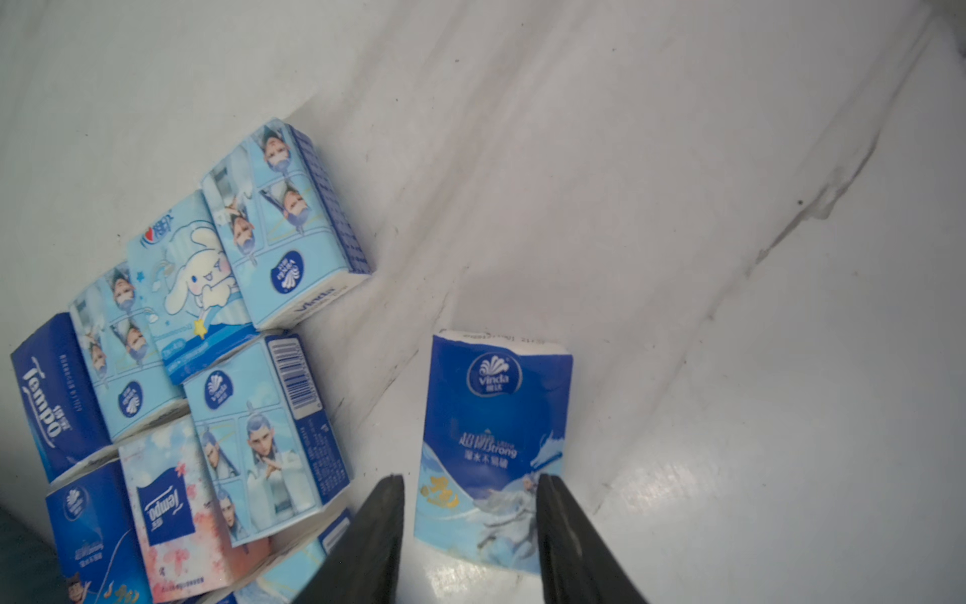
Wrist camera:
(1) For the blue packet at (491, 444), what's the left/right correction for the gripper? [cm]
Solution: 0.7 centimeters right
